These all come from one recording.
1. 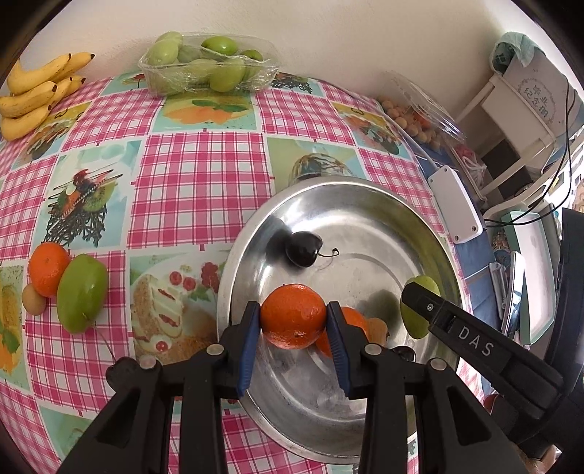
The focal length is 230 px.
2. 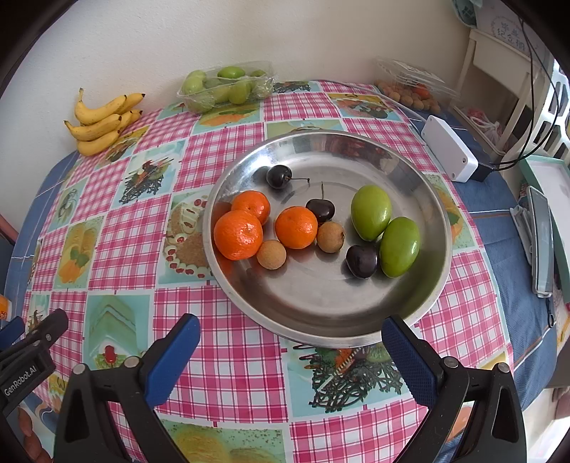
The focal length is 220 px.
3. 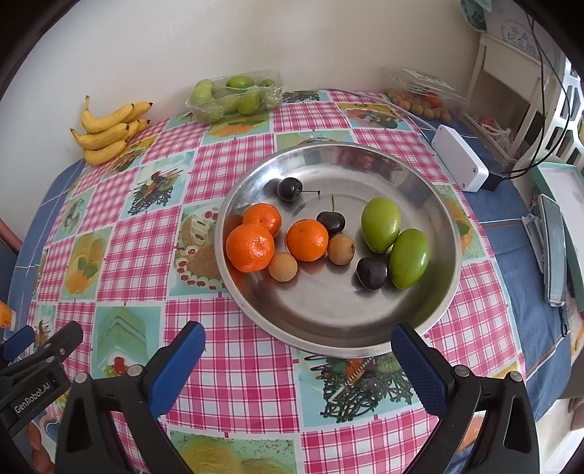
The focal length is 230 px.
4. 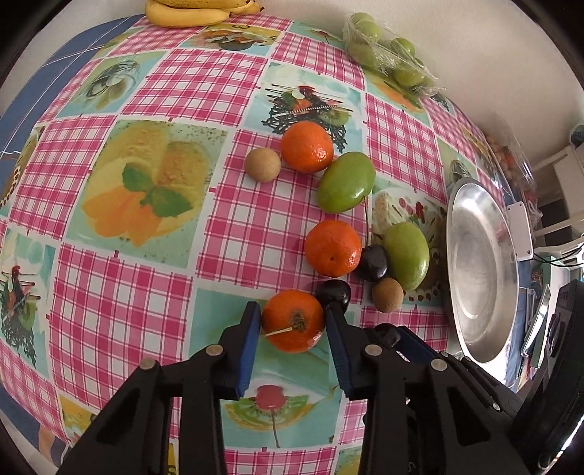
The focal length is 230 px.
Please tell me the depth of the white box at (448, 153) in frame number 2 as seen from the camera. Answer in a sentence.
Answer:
Its depth is about 23.3 centimeters.
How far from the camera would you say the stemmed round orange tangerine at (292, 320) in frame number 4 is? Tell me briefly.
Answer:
Roughly 11.2 centimeters.
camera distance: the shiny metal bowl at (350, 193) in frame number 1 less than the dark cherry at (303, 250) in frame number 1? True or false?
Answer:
false
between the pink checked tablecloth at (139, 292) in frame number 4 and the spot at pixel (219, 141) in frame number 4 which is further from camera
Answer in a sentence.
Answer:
It would be the spot at pixel (219, 141) in frame number 4.
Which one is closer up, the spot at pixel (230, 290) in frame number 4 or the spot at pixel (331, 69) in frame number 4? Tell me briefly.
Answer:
Should be the spot at pixel (230, 290) in frame number 4.
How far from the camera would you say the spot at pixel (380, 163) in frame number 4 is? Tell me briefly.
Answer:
About 19.6 centimeters from the camera.
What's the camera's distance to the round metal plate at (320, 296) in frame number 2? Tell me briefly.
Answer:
Depth: 18.1 centimeters.
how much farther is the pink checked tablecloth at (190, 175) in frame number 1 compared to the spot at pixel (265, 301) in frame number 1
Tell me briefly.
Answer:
Around 5.7 centimeters, I think.
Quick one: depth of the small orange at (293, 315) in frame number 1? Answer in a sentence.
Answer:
That's 10.6 centimeters.
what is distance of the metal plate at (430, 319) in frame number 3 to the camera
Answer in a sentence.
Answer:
Its depth is about 14.3 centimeters.
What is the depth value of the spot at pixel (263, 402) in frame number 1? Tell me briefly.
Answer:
Looks like 10.6 centimeters.
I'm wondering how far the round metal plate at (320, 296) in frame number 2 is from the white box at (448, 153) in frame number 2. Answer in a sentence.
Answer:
My estimate is 27.8 centimeters.
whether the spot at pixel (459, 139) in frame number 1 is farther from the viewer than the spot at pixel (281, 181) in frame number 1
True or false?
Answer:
true
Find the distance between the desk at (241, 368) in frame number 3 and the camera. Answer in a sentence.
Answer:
It's about 16.5 centimeters away.
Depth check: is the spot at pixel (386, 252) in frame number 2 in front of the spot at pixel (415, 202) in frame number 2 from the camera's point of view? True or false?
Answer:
true
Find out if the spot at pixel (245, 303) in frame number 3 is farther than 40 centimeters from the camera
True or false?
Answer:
false
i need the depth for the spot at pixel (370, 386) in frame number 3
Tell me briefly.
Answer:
Looks like 15.2 centimeters.
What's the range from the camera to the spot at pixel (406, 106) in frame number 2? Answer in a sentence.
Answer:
It's 33.6 centimeters away.
